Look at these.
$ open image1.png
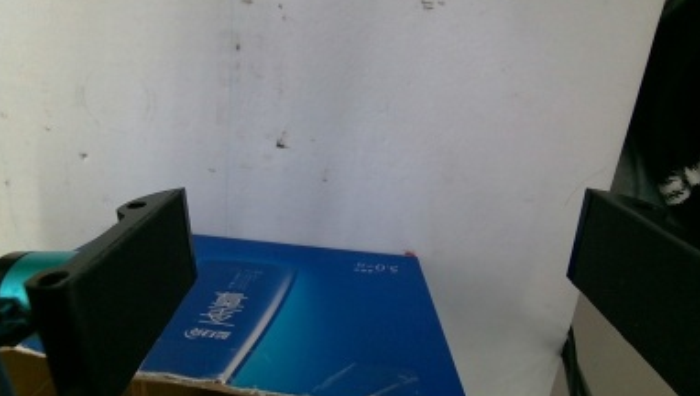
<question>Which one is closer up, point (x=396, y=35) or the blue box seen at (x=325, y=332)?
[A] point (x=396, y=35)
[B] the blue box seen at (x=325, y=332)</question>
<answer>B</answer>
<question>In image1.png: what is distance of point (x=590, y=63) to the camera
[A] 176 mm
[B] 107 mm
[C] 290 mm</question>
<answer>C</answer>
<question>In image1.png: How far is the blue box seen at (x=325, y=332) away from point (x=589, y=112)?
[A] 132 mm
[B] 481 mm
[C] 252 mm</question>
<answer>C</answer>
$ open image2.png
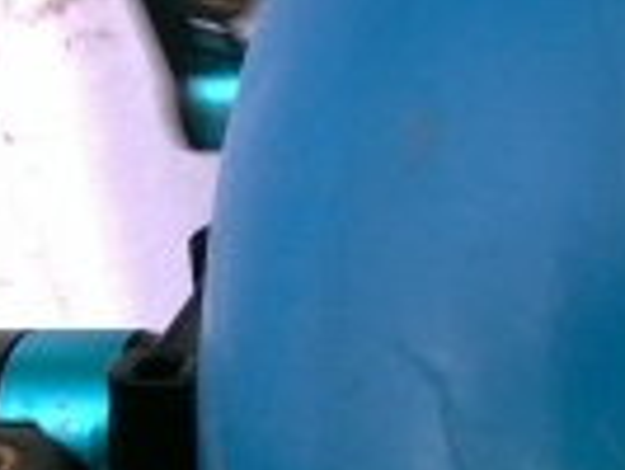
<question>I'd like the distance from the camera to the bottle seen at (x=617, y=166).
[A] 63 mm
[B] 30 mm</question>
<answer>A</answer>
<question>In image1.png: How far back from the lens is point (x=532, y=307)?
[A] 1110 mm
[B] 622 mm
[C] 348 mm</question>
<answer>C</answer>
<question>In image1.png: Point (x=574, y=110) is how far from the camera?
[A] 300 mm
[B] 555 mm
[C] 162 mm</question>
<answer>A</answer>
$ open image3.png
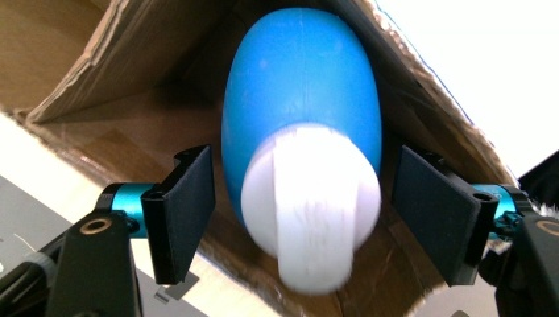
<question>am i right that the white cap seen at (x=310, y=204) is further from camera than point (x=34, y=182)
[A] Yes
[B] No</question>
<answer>B</answer>
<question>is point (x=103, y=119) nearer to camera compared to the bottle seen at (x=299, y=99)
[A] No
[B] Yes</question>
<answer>A</answer>
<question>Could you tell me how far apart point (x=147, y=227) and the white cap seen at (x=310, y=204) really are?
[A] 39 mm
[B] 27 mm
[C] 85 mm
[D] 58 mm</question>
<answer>A</answer>
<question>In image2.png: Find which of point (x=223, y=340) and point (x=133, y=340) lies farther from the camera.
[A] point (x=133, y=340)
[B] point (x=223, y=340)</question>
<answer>A</answer>
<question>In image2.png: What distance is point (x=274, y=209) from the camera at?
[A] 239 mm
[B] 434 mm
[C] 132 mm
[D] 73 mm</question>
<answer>D</answer>
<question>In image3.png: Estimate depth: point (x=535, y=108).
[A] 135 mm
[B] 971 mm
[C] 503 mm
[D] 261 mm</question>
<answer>D</answer>
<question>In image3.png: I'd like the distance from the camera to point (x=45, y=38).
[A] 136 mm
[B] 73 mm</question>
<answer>A</answer>
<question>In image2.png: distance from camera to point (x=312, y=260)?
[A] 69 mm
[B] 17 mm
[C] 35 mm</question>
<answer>A</answer>
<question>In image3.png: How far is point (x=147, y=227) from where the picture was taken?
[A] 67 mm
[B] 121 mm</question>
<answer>A</answer>
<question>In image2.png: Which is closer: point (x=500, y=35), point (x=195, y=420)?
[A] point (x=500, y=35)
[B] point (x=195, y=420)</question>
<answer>A</answer>
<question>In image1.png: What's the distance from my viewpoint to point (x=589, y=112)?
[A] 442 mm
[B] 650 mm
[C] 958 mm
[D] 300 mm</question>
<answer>D</answer>
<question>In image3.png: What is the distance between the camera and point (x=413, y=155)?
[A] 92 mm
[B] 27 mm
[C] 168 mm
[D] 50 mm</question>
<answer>A</answer>
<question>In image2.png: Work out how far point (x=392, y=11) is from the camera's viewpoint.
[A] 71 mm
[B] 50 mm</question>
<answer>A</answer>
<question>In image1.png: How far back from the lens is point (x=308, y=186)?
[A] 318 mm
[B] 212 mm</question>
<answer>A</answer>
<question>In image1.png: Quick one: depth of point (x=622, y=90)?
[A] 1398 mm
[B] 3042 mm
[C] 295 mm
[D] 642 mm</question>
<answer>C</answer>
